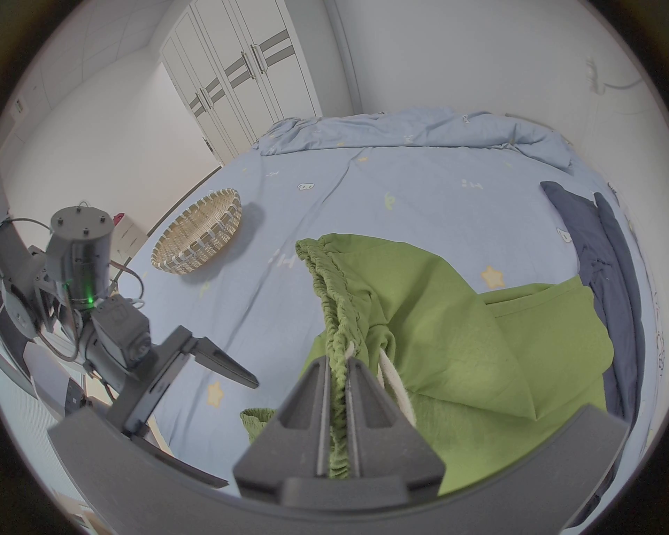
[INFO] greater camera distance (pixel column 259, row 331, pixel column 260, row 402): Pixel column 259, row 331
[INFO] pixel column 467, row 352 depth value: 13 centimetres
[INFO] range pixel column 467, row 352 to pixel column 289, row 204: 43 centimetres
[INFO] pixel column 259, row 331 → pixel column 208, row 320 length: 12 centimetres
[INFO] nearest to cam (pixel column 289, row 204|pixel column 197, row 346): Pixel column 197, row 346
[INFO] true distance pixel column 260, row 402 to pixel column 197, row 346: 11 centimetres
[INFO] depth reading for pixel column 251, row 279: 30 centimetres
